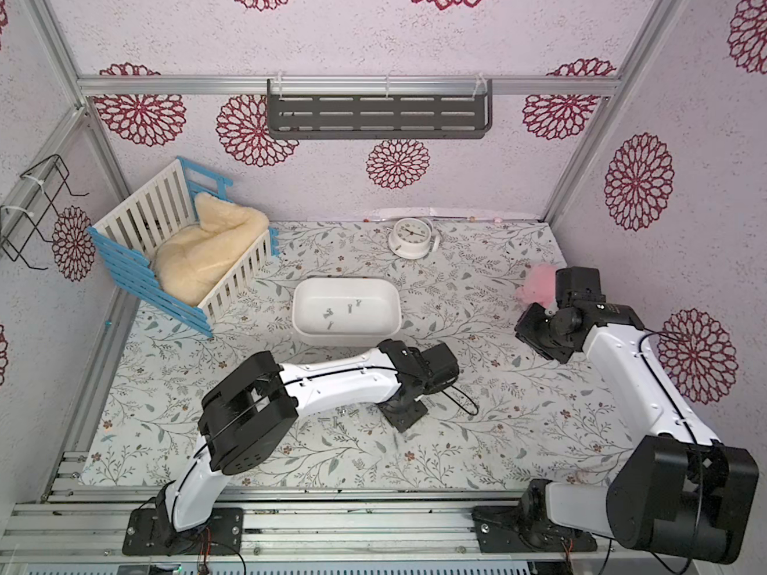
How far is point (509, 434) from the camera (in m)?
0.86
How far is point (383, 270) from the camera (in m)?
1.13
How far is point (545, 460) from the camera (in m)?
0.83
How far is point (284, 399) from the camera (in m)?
0.49
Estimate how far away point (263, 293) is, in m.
1.09
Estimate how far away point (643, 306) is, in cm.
91.6
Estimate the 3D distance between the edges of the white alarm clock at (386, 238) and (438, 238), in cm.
13.7
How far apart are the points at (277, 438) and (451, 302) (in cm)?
68.8
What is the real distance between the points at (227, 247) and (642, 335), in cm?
82.7
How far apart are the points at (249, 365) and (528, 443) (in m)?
0.64
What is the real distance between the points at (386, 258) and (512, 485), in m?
0.58
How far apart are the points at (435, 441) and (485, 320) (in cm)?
32.6
